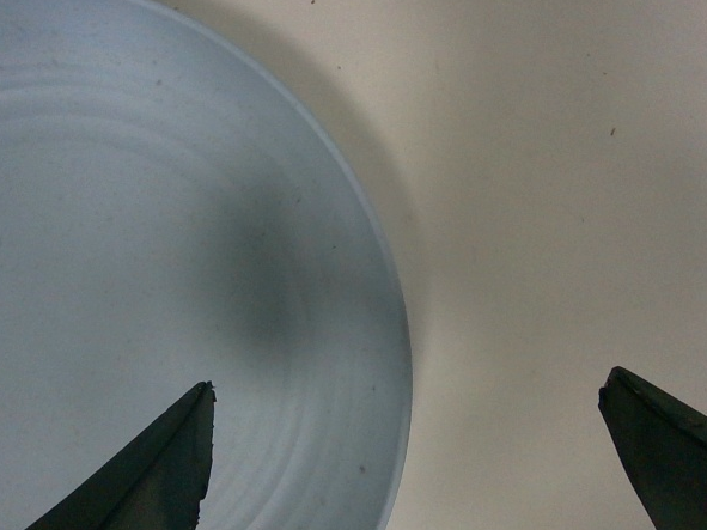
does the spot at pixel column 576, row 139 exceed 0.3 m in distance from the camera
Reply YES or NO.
NO
